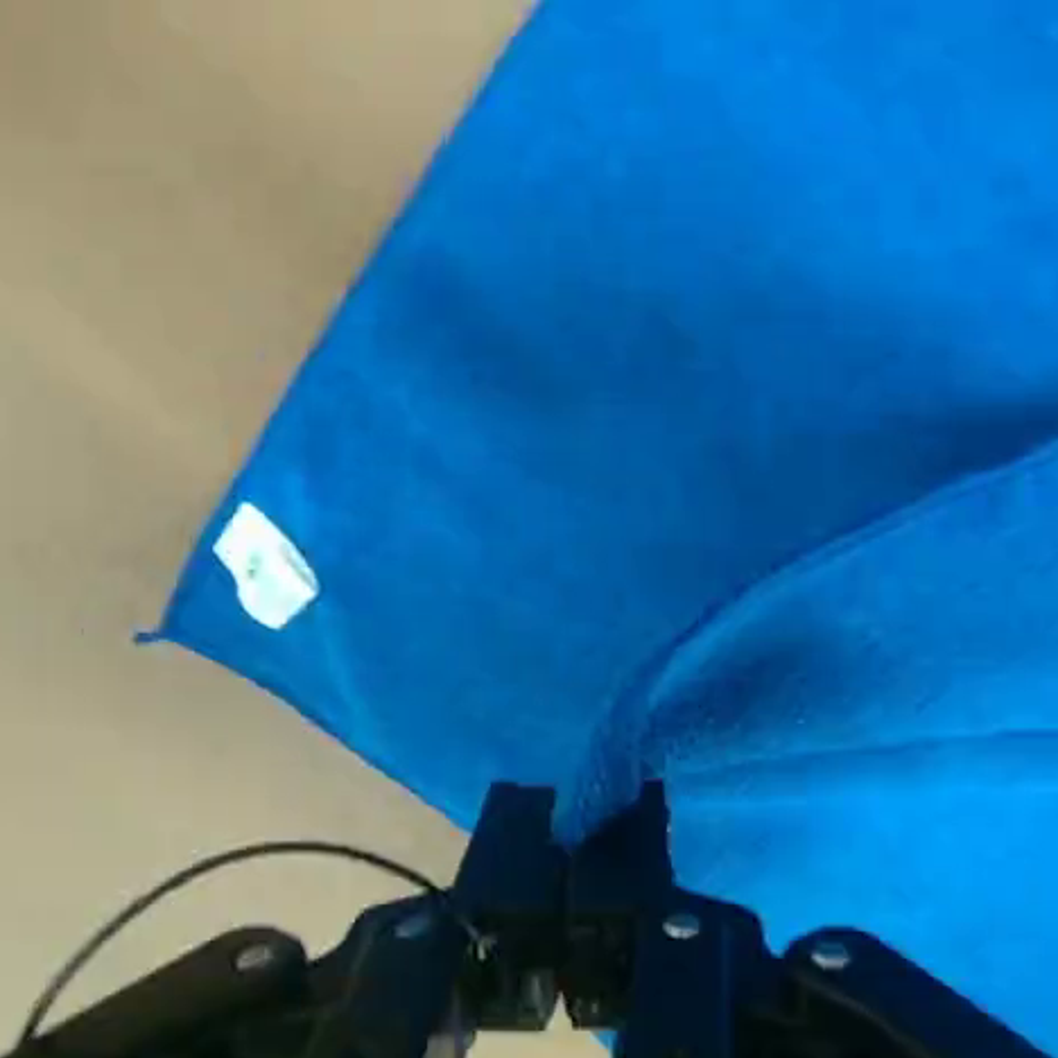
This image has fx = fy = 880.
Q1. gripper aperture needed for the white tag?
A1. 33 mm

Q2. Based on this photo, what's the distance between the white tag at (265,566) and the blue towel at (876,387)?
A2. 185 mm

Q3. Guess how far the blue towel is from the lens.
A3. 216 mm

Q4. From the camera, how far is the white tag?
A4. 267 mm

